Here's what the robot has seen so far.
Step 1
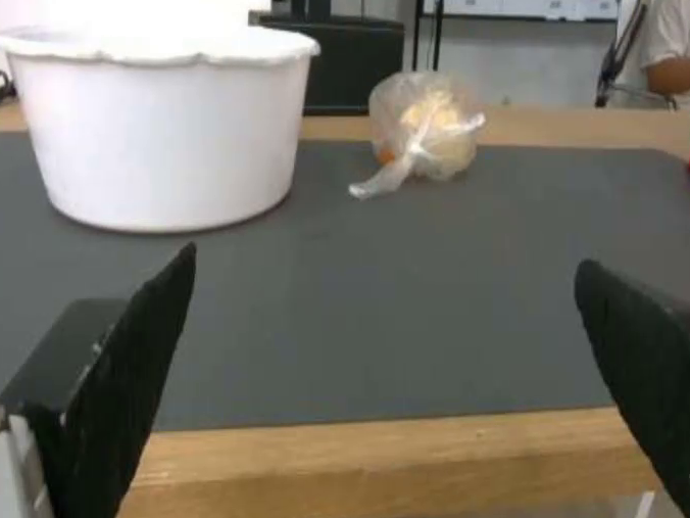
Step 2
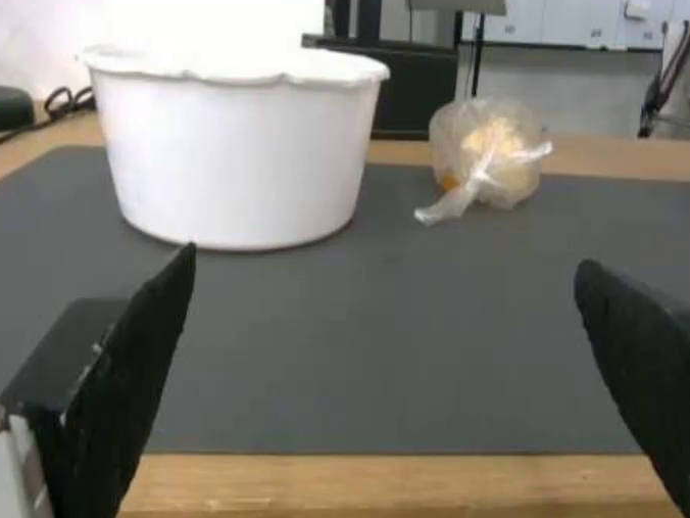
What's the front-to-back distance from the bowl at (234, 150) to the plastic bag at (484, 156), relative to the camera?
Depth difference is 131 millimetres.
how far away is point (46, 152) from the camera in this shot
Maybe 497 millimetres.
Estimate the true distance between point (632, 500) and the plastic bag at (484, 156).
I get 277 millimetres.
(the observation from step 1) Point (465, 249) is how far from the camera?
About 344 millimetres.
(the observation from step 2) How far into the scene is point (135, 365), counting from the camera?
About 97 millimetres.
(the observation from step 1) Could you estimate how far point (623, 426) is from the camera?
I'd estimate 214 millimetres.
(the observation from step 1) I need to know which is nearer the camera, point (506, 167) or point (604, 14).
It looks like point (506, 167) is nearer.
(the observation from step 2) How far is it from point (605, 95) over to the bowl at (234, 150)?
roughly 3340 millimetres
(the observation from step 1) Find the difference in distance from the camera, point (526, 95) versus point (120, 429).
My estimate is 3082 millimetres.
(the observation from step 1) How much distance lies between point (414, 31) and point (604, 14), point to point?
I'd say 1205 millimetres.
